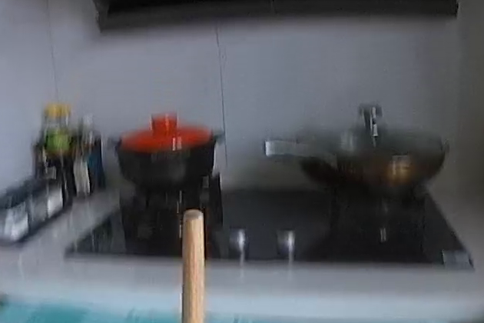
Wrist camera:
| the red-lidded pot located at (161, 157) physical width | 0.207m. |
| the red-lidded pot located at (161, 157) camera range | 0.933m. |
